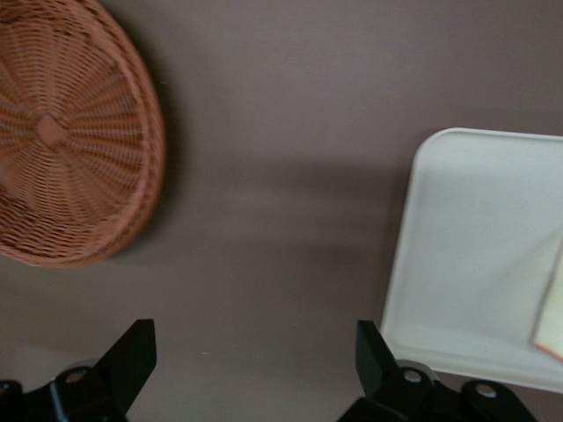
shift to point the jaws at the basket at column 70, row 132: Left by 218 millimetres, up by 107 millimetres
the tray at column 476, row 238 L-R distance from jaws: Right by 207 millimetres
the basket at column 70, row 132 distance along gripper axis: 227 millimetres
